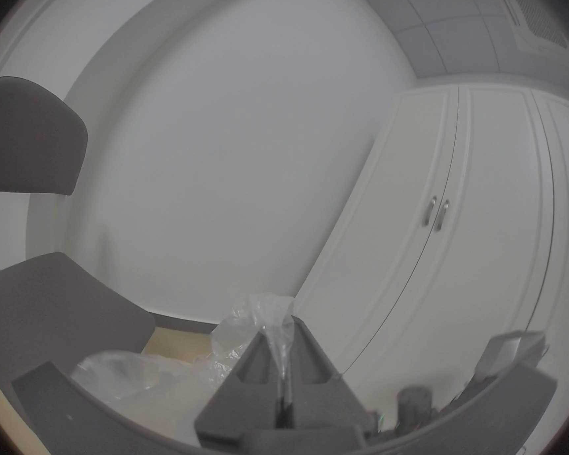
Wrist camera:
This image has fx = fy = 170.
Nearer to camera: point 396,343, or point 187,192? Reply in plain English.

Pretty sure it's point 396,343.

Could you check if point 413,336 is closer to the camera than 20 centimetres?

no

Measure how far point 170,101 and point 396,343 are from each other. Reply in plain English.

About 113.8 centimetres apart.

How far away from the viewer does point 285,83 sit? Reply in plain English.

Somewhere near 66.0 centimetres.

